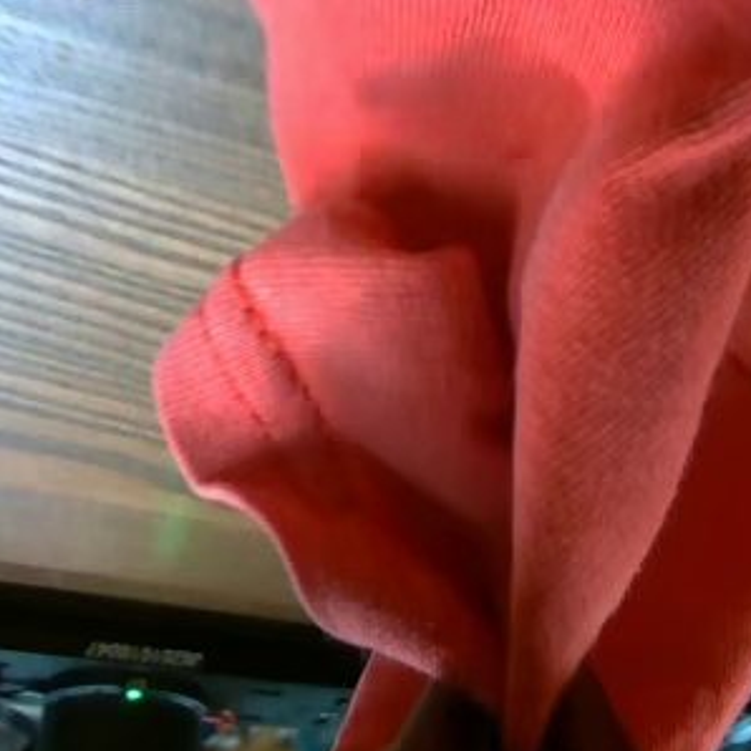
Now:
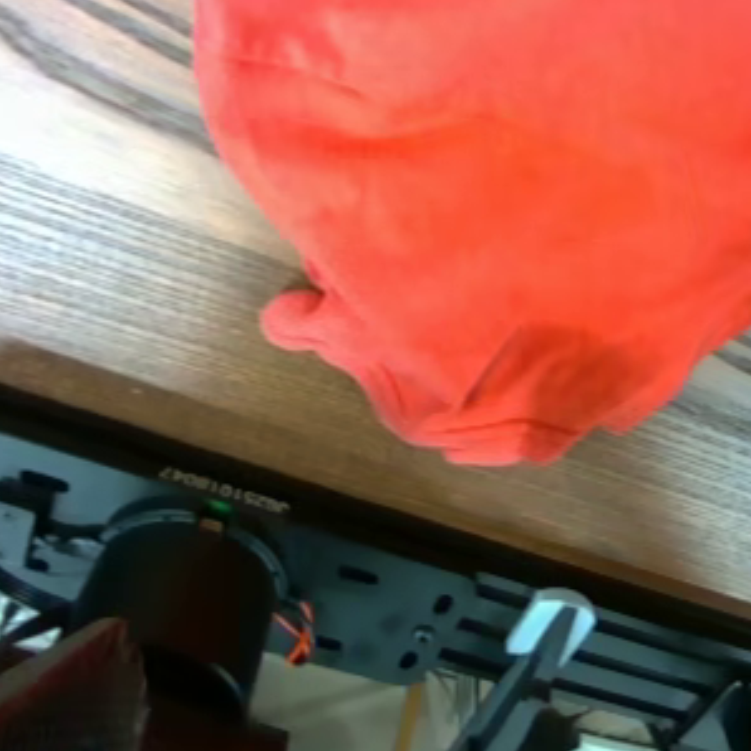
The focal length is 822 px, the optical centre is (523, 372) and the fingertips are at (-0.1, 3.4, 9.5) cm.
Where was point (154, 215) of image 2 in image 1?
[39, 491]
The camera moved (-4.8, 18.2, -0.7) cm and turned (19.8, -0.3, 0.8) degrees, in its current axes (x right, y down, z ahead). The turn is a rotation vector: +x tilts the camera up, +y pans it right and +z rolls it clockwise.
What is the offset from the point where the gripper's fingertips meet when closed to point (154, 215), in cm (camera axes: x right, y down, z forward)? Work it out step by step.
In image 1: (39, 491)
Lens distortion: small
Without the rotation = (39, 491) rotated by (-19.8, 0.3, -0.8) degrees = (-10, 817)
Shift in y = 817 - 215 = 602 px
Pixels from centre = 817 - 372 = 445 px
Depth = (focal length * move down - pixels from centre * move ahead) / shift = (822 * 18.2 - 445 * (-0.7)) / 602 = (14960.4 - (-311.5)) / 602 = 15271.9 / 602 = 25.4 cm
Right of the camera = (x - centre x) * depth / focal length = (154 - 523) * 25.4 / 822 = -11.4 cm
Down from the camera = (y - centre y) * depth / focal length = (215 - 372) * 25.4 / 822 = -4.9 cm
From the fingertips = (right, down, depth) - fingertips = (-11.4, -4.9, 25.4) - (-0.1, 3.4, 9.5) = (-11.3, -8.3, 15.9) cm
Would the fingertips close on that exact spot? no
